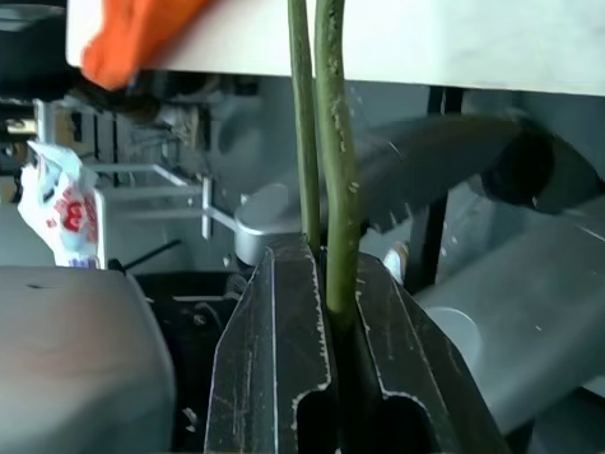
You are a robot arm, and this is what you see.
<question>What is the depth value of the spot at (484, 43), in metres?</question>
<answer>Somewhere near 0.169 metres.</answer>
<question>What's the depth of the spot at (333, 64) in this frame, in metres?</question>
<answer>Looks like 0.064 metres.</answer>
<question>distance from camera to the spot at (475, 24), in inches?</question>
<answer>I'd say 6.7 inches.</answer>
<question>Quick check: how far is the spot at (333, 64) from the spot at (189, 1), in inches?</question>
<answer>About 10.1 inches, straight-line.</answer>
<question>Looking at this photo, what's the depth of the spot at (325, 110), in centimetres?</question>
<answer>Roughly 6.5 centimetres.</answer>
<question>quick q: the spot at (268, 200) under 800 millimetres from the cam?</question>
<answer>Yes</answer>
